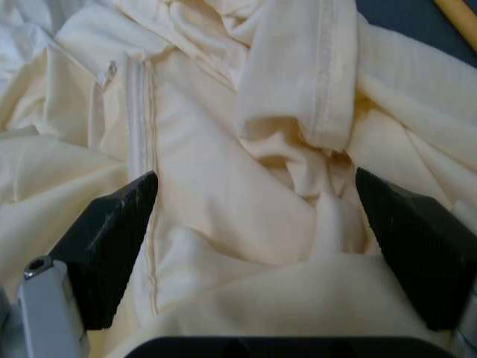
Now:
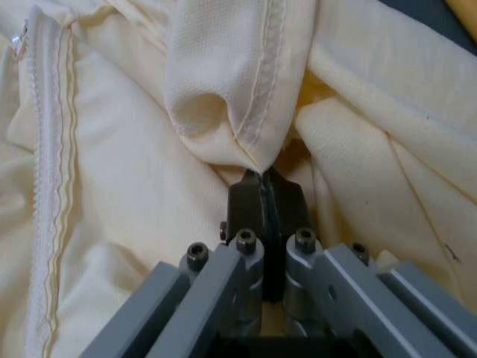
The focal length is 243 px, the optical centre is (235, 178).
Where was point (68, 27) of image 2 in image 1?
[143, 64]
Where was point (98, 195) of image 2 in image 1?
[177, 190]
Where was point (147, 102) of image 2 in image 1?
[209, 119]
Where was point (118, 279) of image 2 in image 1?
[199, 248]
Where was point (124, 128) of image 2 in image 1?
[193, 140]
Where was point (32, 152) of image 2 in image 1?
[122, 161]
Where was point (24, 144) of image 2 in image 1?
[116, 154]
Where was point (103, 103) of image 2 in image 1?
[175, 121]
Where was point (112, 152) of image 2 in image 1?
[185, 158]
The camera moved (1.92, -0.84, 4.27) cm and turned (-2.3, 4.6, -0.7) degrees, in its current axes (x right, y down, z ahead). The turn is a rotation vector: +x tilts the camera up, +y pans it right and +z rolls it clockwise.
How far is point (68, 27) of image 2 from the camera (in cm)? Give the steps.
Same point in image 1: (143, 64)
Lens distortion: small, but non-square pixels can throw off triangulation
Estimated depth ≈ 18.4 cm
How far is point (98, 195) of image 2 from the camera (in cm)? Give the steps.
Same point in image 1: (177, 190)
Lens distortion: small
Corrected for the turn = (177, 190) rotated by (2.3, -4.6, 0.7) degrees = (156, 180)
Shift in x = 156 - 98 = 58 px
Pixels from centre = 156 - 235 = -79 px
Depth = (focal length × move right - pixels from centre × move ahead) / shift = (243 × 1.92 - (-79) × 4.27) / 58 = (466.56 - (-337.33)) / 58 = 803.89 / 58 = 13.9 cm
